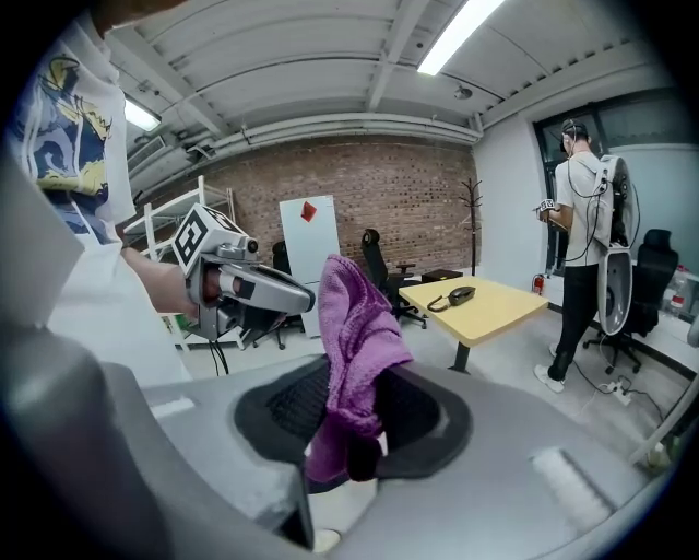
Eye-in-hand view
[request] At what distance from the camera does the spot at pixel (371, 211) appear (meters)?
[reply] It's roughly 2.177 meters from the lens.
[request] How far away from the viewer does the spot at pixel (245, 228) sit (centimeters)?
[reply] I'd say 199.3 centimeters.
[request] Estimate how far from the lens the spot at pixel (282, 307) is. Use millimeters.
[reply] Roughly 150 millimeters.
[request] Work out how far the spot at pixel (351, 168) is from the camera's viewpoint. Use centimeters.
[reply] Looks like 200.4 centimeters.
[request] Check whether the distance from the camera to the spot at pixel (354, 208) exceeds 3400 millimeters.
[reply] no
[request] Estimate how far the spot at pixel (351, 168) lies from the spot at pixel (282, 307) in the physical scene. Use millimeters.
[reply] ~2395 millimeters
